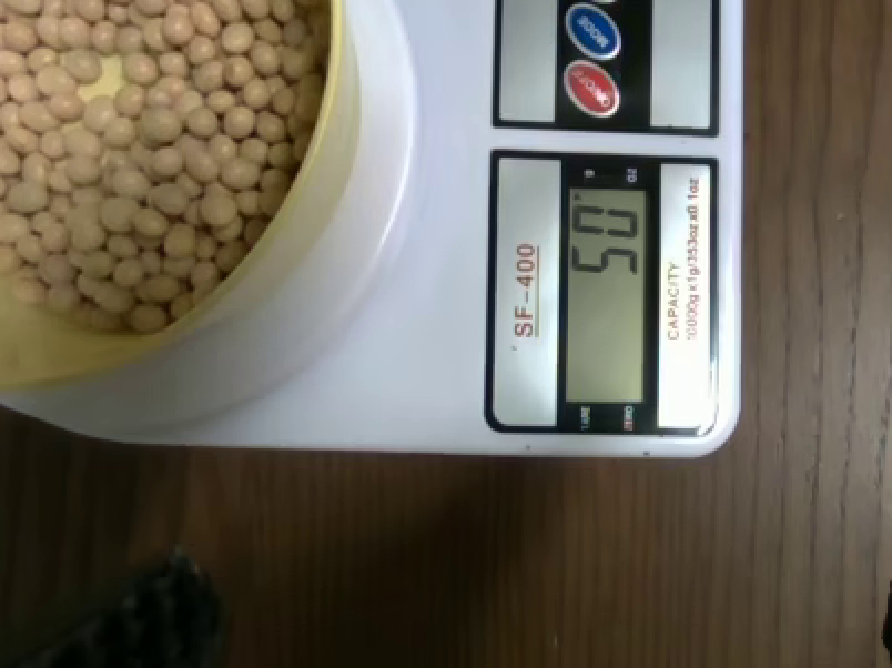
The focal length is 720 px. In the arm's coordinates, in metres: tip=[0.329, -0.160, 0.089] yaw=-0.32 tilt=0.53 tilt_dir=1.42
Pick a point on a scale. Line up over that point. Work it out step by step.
Scale: at (502, 316)
Going straight down, the gripper lands at: (587, 491)
Offset right in the image: about -0.019 m
Offset up in the image: about 0.044 m
Image right, in the arm's axes = (cos(yaw), sin(yaw)) = (cos(-0.32), sin(-0.32)) = (0.949, -0.315)
Image up, in the arm's axes = (-sin(yaw), cos(yaw)) = (0.315, 0.949)
Move = offset right * image right + offset up * image up = -0.019 * (0.949, -0.315) + 0.044 * (0.315, 0.949) = (-0.004, 0.048) m
New position = tip + move = (0.329, -0.160) + (-0.004, 0.048) = (0.325, -0.112) m
Distance to move = sqrt((-0.004)^2 + 0.048^2) = 0.048 m
Lined up already (within 0.02 m)? 0.048 >= 0.02, so no
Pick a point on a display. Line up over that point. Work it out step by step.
Display: at (606, 262)
Going straight down, the gripper lands at: (587, 491)
Offset right in the image: about 0.006 m
Offset up in the image: about 0.058 m
Image right, in the arm's axes = (cos(yaw), sin(yaw)) = (cos(-0.32), sin(-0.32)) = (0.949, -0.315)
Image up, in the arm's axes = (-sin(yaw), cos(yaw)) = (0.315, 0.949)
Move = offset right * image right + offset up * image up = 0.006 * (0.949, -0.315) + 0.058 * (0.315, 0.949) = (0.024, 0.053) m
New position = tip + move = (0.329, -0.160) + (0.024, 0.053) = (0.353, -0.107) m
Distance to move = sqrt(0.024^2 + 0.053^2) = 0.058 m
Lined up already (within 0.02 m)? 0.058 >= 0.02, so no
